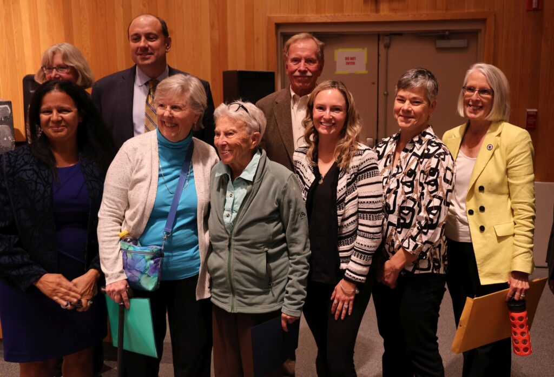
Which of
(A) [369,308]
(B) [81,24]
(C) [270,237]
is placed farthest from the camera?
(B) [81,24]

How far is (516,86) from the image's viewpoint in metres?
5.16

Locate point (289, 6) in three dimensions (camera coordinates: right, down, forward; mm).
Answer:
(124, -1783, 5281)

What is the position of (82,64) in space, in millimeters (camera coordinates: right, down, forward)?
(-1170, -746, 3250)

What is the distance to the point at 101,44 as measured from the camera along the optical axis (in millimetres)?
5547

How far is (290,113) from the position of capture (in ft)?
9.47

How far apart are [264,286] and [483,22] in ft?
13.4

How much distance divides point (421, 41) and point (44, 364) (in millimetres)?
4471

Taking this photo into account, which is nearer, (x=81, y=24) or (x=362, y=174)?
(x=362, y=174)

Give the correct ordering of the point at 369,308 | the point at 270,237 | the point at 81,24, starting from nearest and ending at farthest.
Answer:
the point at 270,237, the point at 369,308, the point at 81,24

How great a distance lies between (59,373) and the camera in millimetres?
3193

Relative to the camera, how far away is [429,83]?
90.7 inches

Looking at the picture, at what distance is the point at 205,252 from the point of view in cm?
229

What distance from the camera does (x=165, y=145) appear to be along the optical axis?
2312 millimetres

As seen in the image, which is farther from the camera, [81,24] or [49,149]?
[81,24]

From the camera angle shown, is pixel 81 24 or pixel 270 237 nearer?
pixel 270 237

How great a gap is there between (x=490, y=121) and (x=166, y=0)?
3.91 m

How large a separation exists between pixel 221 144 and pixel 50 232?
0.83 meters

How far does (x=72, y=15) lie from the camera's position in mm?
5516

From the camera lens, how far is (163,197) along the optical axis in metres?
2.27

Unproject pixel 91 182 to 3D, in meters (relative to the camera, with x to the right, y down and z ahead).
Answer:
(-0.81, -0.03, 2.38)

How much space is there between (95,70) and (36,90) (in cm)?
346

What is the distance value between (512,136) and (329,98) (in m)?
0.87
